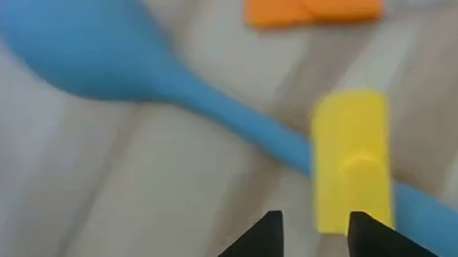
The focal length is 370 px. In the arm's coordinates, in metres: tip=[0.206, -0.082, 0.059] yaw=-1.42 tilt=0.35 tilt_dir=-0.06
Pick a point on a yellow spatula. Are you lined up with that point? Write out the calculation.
Yellow spatula: pixel (352, 180)
Going straight down, the gripper lands at: (296, 203)
Offset right in the picture ≈ 0.020 m
Offset up in the picture ≈ 0.012 m
Picture right, in the arm's axes = (cos(yaw), sin(yaw)) = (cos(-1.42), sin(-1.42)) = (0.150, -0.989)
Picture up, in the arm's axes = (-sin(yaw), cos(yaw)) = (0.989, 0.150)
Move = offset right · picture right + offset up · picture up = 0.020 · (0.150, -0.989) + 0.012 · (0.989, 0.150) = (0.015, -0.018) m
New position = tip + move = (0.206, -0.082) + (0.015, -0.018) = (0.221, -0.100) m
Length of the move = √(0.015² + (-0.018)²) = 0.023 m
Lined up (within 0.02 m)? 0.023 ≥ 0.02, so no
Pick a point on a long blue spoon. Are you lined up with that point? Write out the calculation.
Long blue spoon: pixel (74, 24)
Going straight down, the gripper lands at: (296, 203)
Offset right in the picture ≈ -0.098 m
Offset up in the picture ≈ 0.080 m
Picture right, in the arm's axes = (cos(yaw), sin(yaw)) = (cos(-1.42), sin(-1.42)) = (0.150, -0.989)
Picture up, in the arm's axes = (-sin(yaw), cos(yaw)) = (0.989, 0.150)
Move = offset right · picture right + offset up · picture up = -0.098 · (0.150, -0.989) + 0.080 · (0.989, 0.150) = (0.064, 0.109) m
New position = tip + move = (0.206, -0.082) + (0.064, 0.109) = (0.270, 0.027) m
Length of the move = √(0.064² + 0.109²) = 0.126 m
Lined up (within 0.02 m)? 0.126 ≥ 0.02, so no
